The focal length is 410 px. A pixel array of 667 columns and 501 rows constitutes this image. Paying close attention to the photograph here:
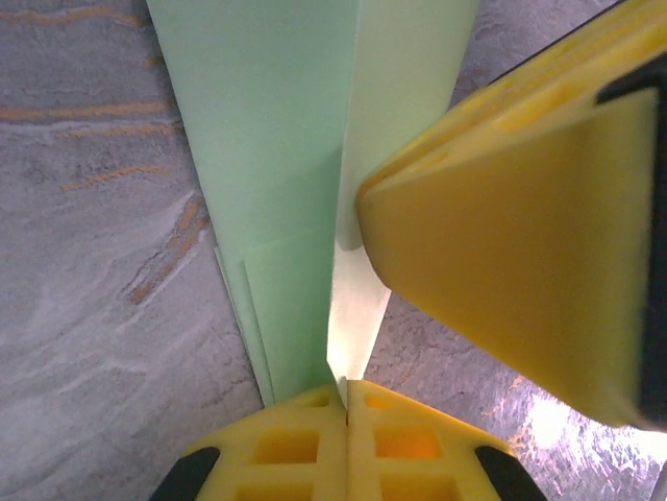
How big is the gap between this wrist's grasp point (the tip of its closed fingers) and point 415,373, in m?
0.03

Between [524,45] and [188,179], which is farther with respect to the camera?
[524,45]

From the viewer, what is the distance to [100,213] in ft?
0.24

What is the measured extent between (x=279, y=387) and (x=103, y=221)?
0.158 feet

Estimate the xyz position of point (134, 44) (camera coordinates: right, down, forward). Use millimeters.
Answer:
(-39, -40, 78)

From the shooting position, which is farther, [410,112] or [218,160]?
[410,112]

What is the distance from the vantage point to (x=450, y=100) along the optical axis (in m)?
0.12

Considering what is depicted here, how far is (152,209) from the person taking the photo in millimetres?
78

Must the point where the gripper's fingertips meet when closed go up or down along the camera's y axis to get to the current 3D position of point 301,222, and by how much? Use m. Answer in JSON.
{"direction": "up", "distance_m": 0.041}

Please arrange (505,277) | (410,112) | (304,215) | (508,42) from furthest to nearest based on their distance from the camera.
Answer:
1. (508,42)
2. (410,112)
3. (304,215)
4. (505,277)

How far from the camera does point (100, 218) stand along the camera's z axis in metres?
0.07

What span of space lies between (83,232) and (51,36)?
0.114ft

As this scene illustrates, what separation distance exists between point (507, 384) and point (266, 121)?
0.11m

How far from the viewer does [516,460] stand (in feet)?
0.20

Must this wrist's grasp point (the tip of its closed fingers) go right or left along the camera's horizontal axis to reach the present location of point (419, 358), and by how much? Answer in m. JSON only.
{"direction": "right", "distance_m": 0.021}

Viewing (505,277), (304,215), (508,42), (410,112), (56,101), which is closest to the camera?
(505,277)

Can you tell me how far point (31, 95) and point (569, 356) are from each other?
0.09 metres

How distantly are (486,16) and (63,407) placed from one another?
158 millimetres

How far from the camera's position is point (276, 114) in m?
0.09

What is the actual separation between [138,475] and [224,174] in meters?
0.06

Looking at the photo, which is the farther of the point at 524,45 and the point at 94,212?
the point at 524,45

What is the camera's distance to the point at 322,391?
0.08 metres

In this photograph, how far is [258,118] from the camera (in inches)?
3.49

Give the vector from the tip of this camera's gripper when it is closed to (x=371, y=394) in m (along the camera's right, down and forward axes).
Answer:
(0.005, -0.006, -0.010)

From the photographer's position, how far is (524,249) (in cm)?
4.4

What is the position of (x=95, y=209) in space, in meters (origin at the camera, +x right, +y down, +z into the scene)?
(-0.044, -0.007, 0.073)

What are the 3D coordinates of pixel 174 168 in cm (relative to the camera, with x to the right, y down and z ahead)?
(-3.2, -1.6, 8.0)
